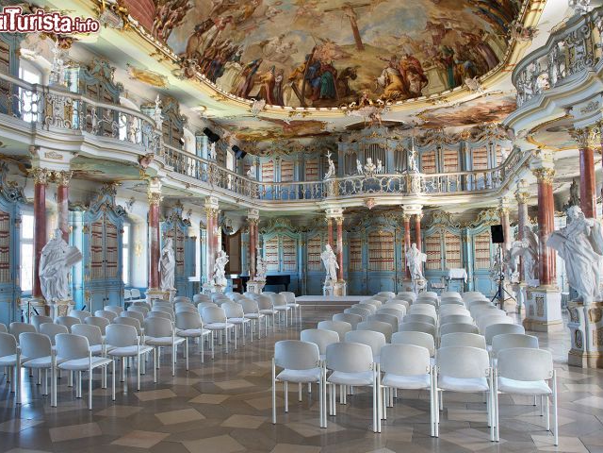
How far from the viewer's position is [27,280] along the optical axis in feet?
52.0

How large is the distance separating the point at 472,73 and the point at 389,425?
18534 mm

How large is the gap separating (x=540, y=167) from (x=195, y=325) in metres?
10.1

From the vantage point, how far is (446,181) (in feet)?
83.4

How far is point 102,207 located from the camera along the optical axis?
60.2 ft

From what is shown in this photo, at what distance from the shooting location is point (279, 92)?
82.0 ft

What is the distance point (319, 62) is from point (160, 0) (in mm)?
9421

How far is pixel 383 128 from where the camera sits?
27375mm

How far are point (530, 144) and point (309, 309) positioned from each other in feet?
37.5

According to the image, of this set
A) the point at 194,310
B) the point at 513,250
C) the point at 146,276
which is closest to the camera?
the point at 194,310

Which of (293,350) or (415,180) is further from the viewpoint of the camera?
(415,180)

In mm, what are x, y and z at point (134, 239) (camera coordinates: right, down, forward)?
(-6716, 511, 21312)

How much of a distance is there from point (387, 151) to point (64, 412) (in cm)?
2274

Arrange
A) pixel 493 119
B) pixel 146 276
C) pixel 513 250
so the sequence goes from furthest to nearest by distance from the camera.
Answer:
pixel 493 119 > pixel 146 276 > pixel 513 250

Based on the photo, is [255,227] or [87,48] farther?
[255,227]

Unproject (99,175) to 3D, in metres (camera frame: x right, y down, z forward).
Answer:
(-6.56, -1.67, 17.22)

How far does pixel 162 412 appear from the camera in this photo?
22.7ft

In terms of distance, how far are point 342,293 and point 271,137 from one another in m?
9.25

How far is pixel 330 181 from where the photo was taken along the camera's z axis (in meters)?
25.9

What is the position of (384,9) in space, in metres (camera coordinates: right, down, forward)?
(3.22, -8.37, 20.60)

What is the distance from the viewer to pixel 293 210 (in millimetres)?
27170

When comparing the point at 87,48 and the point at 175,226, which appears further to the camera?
the point at 175,226

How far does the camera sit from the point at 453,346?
6177 mm
